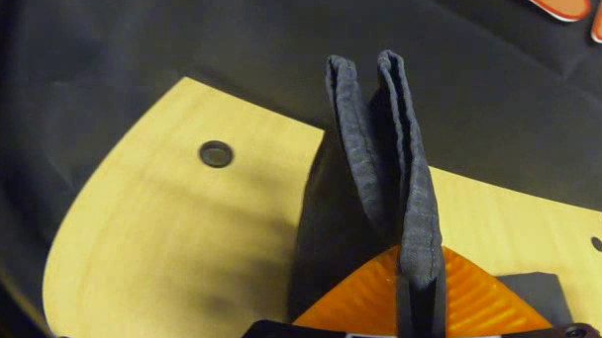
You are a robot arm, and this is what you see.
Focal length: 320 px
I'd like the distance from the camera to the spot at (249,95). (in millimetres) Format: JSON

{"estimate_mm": 574}

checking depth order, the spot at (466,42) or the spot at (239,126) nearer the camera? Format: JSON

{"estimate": "spot at (466,42)"}

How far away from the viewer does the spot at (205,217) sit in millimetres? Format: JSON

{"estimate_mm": 469}

